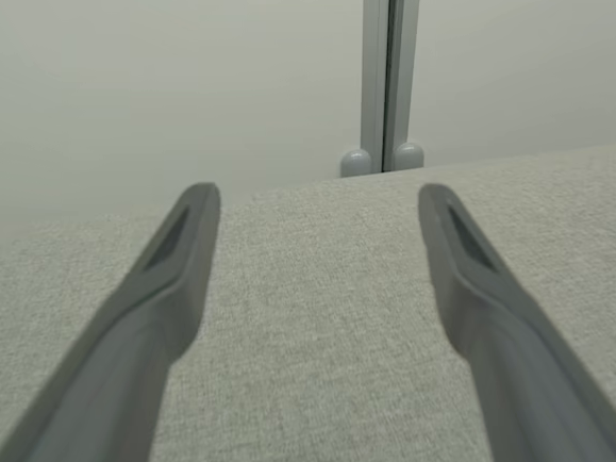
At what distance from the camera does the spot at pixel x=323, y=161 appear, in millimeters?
638 millimeters
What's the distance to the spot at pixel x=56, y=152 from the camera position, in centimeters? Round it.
57 centimeters
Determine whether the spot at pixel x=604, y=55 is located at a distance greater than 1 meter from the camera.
no
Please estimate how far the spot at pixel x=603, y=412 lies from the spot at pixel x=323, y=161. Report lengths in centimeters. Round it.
59 centimeters
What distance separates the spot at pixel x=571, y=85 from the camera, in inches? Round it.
25 inches
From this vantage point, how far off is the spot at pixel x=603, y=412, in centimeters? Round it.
6 centimeters
